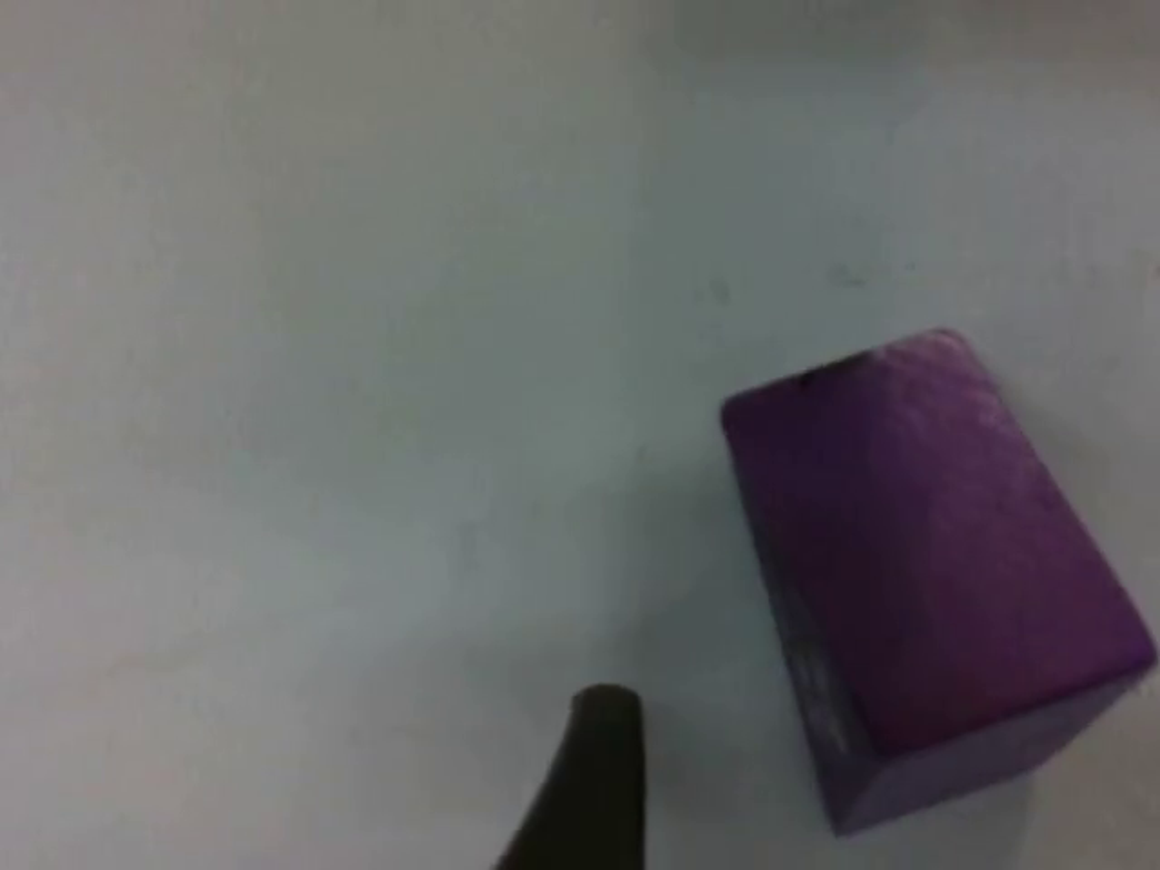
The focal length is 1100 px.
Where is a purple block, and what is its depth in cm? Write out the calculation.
Location: (934, 562)
Opposite edges: (775, 620), (1077, 518)
Apparent span = √((1077 - 775)² + (620 - 518)²) = 319 px
True span ≈ 3.4 cm
Distance = focal length · true span / apparent span = 1100 · 3.4 / 319 = 11.7 cm
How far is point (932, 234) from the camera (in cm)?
12.6
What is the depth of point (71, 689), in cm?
12.4
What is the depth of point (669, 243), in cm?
12.1
